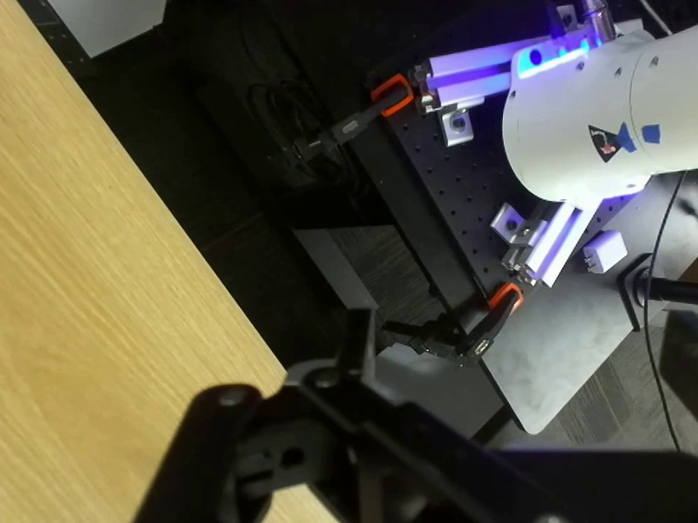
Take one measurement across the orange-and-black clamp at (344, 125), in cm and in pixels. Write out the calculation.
Physical span ≈ 13.8 cm
Opposite edges: (297, 156), (409, 84)
Span in pixels = sqrt((409 - 297)^2 + (156 - 84)^2) = 133 px
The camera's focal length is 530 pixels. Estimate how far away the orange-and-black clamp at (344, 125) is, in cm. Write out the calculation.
Depth = focal length * physical span / span in pixels = 530 * 13.8 / 133 = 55.0 cm
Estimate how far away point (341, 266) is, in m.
1.288
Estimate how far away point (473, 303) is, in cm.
61.0
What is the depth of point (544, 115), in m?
0.509
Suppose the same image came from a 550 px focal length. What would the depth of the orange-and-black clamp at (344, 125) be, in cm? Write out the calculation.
Depth = focal length * physical span / span in pixels = 550 * 13.8 / 133 = 57.1 cm
